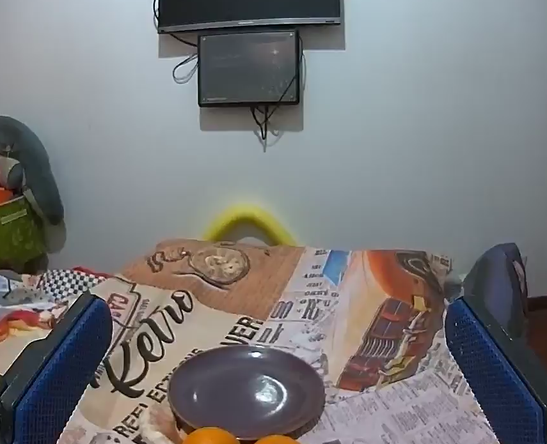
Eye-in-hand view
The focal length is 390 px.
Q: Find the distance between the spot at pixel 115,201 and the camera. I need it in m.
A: I'd say 1.65 m.
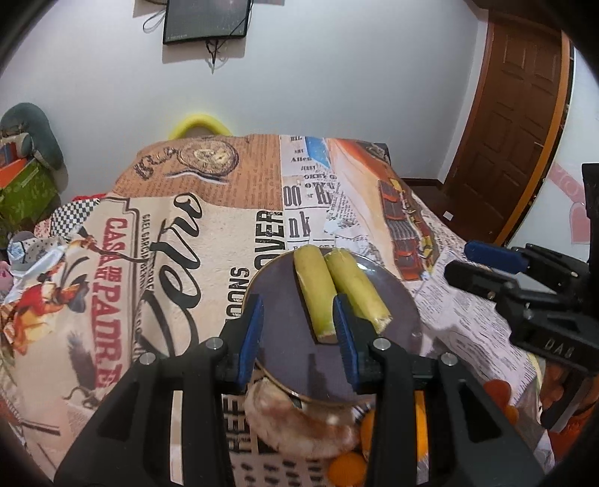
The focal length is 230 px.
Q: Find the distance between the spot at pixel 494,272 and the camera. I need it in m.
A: I'd say 0.10 m.
